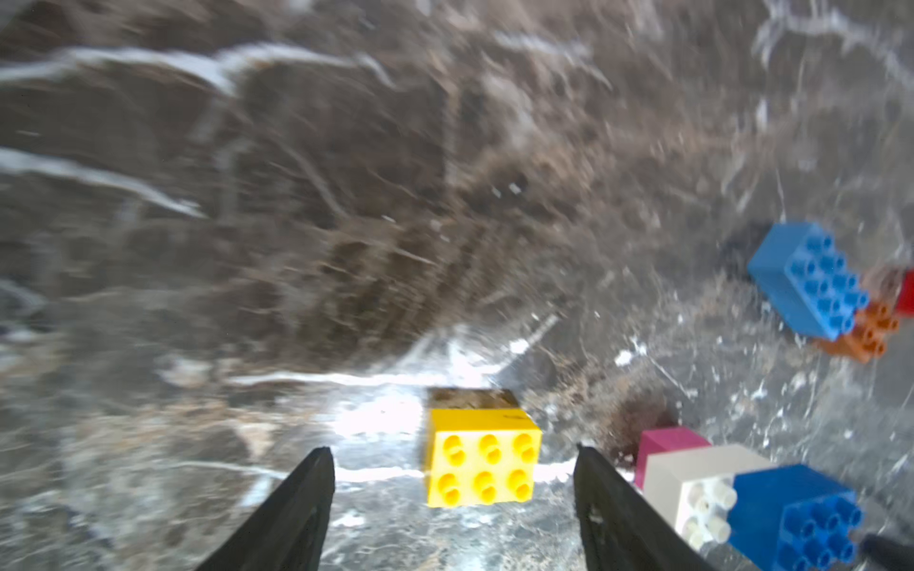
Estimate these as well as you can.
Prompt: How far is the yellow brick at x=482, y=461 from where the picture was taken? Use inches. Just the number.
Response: 5.4

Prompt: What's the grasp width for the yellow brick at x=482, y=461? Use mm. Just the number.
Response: 50

